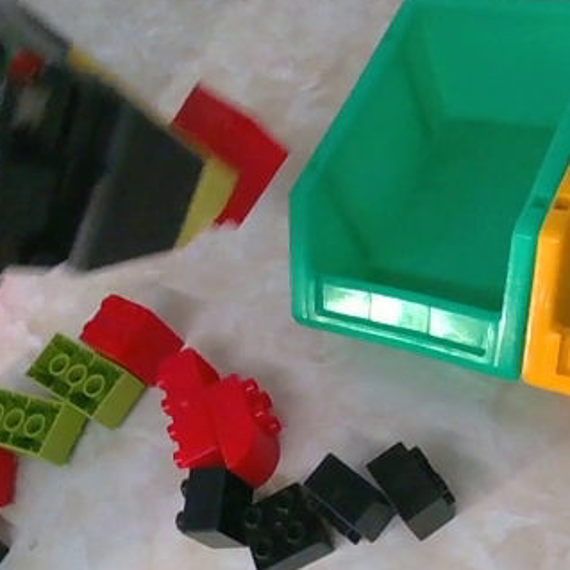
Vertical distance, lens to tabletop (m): 0.312
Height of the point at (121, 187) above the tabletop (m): 0.172
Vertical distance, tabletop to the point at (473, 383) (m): 0.000
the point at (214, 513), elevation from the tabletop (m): 0.032
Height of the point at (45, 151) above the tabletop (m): 0.198
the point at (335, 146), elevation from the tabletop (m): 0.077
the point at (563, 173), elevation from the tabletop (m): 0.079
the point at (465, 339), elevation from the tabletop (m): 0.038
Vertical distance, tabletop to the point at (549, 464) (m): 0.000
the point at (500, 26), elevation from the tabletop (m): 0.069
